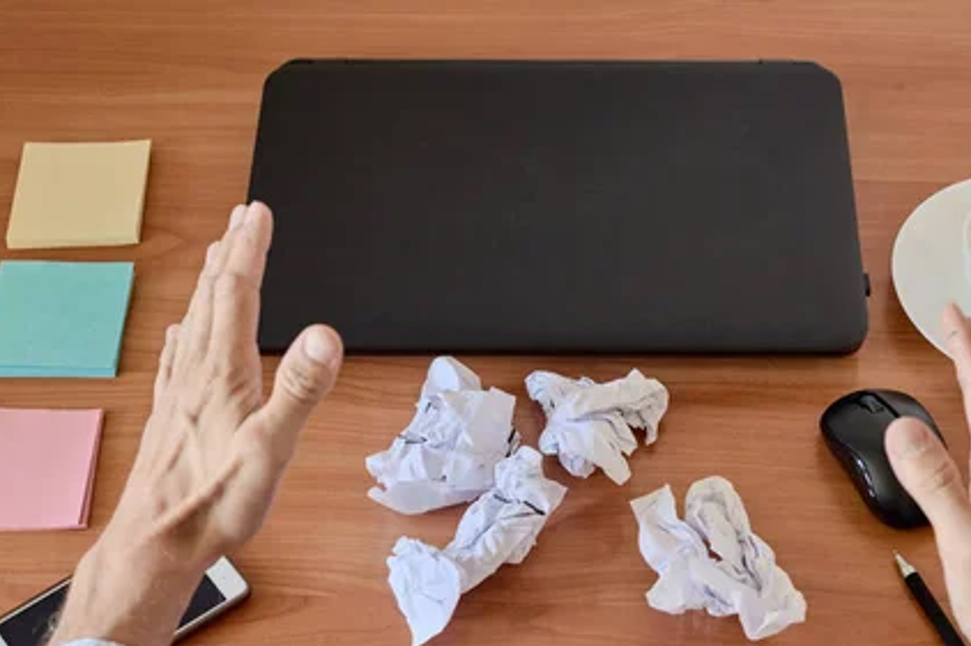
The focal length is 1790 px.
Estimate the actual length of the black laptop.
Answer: 34.3 cm
